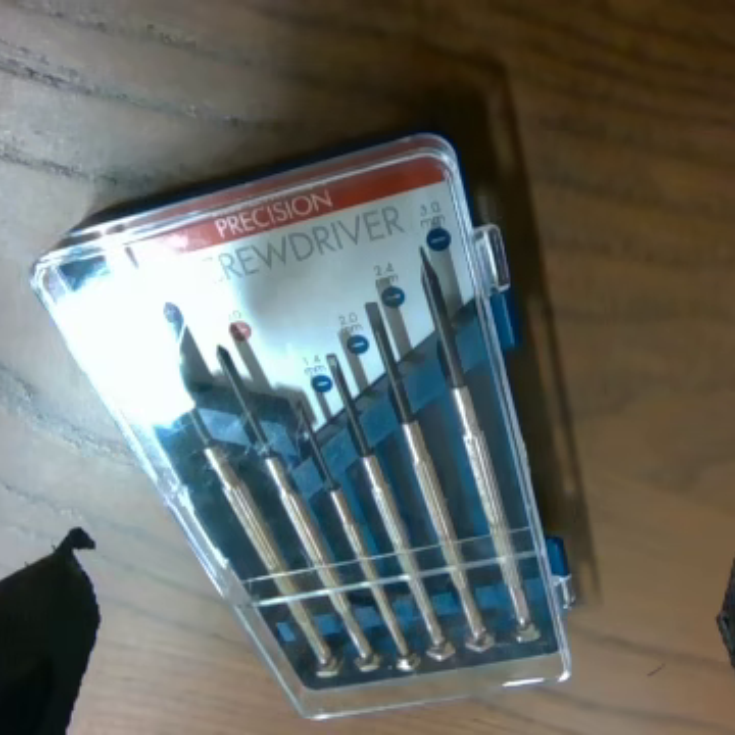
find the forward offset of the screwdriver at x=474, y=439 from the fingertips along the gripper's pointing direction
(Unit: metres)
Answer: 0.042
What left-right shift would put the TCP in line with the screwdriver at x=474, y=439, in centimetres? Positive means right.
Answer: +1.4
